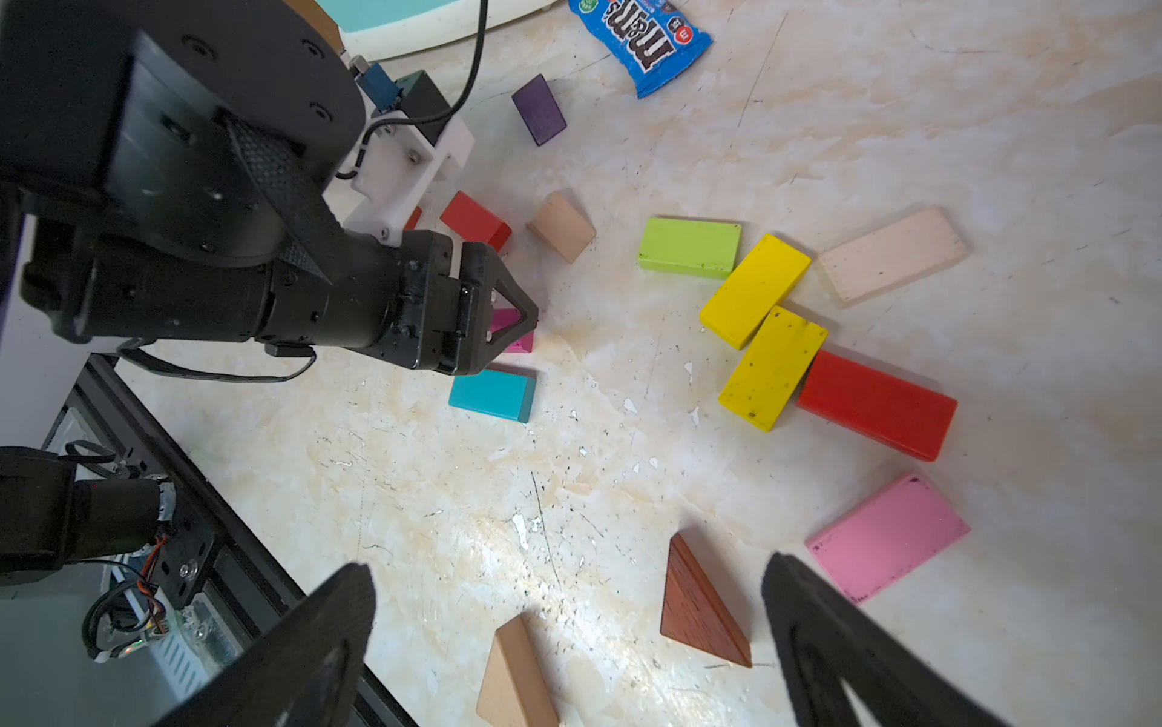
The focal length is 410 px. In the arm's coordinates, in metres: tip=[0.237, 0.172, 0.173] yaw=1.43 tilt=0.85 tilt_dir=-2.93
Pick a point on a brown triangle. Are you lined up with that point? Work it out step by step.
Brown triangle: at (699, 624)
Spot straight below the gripper: (670, 531)
Gap right in the image ≈ 0.016 m
Gap up in the image ≈ -0.036 m
Image right, in the arm's axes = (cos(yaw), sin(yaw)) = (cos(1.43), sin(1.43)) = (0.140, 0.990)
Image up, in the arm's axes = (-sin(yaw), cos(yaw)) = (-0.990, 0.140)
Move = gap right · image right + gap up · image up = 0.016 · (0.140, 0.990) + (-0.036) · (-0.990, 0.140) = (0.038, 0.011) m
Goal = tip + move = (0.237, 0.172) + (0.038, 0.011) = (0.275, 0.183) m
Distance to move = √(0.038² + 0.011²) = 0.040 m
Lined up (within 0.02 m)? 0.040 ≥ 0.02, so no
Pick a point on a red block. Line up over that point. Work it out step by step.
Red block: at (897, 412)
Spot straight below the gripper: (670, 531)
Gap right in the image ≈ 0.116 m
Gap up in the image ≈ 0.056 m
Image right, in the arm's axes = (cos(yaw), sin(yaw)) = (cos(1.43), sin(1.43)) = (0.140, 0.990)
Image up, in the arm's axes = (-sin(yaw), cos(yaw)) = (-0.990, 0.140)
Move = gap right · image right + gap up · image up = 0.116 · (0.140, 0.990) + 0.056 · (-0.990, 0.140) = (-0.039, 0.123) m
Goal = tip + move = (0.237, 0.172) + (-0.039, 0.123) = (0.198, 0.295) m
Distance to move = √((-0.039)² + 0.123²) = 0.129 m
Already lined up (within 0.02 m)? 0.129 ≥ 0.02, so no
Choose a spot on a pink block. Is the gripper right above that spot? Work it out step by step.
Pink block: at (905, 523)
Spot straight below the gripper: (670, 531)
Gap right in the image ≈ 0.110 m
Gap up in the image ≈ 0.009 m
Image right, in the arm's axes = (cos(yaw), sin(yaw)) = (cos(1.43), sin(1.43)) = (0.140, 0.990)
Image up, in the arm's axes = (-sin(yaw), cos(yaw)) = (-0.990, 0.140)
Move = gap right · image right + gap up · image up = 0.110 · (0.140, 0.990) + 0.009 · (-0.990, 0.140) = (0.006, 0.110) m
Goal = tip + move = (0.237, 0.172) + (0.006, 0.110) = (0.243, 0.282) m
Distance to move = √(0.006² + 0.110²) = 0.110 m
Lined up (within 0.02 m)? 0.110 ≥ 0.02, so no
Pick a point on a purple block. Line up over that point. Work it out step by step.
Purple block: at (534, 99)
Spot straight below the gripper: (670, 531)
Gap right in the image ≈ -0.082 m
Gap up in the image ≈ 0.302 m
Image right, in the arm's axes = (cos(yaw), sin(yaw)) = (cos(1.43), sin(1.43)) = (0.140, 0.990)
Image up, in the arm's axes = (-sin(yaw), cos(yaw)) = (-0.990, 0.140)
Move = gap right · image right + gap up · image up = -0.082 · (0.140, 0.990) + 0.302 · (-0.990, 0.140) = (-0.310, -0.039) m
Goal = tip + move = (0.237, 0.172) + (-0.310, -0.039) = (-0.073, 0.133) m
Distance to move = √((-0.310)² + (-0.039)²) = 0.312 m
Already lined up (within 0.02 m)? 0.312 ≥ 0.02, so no
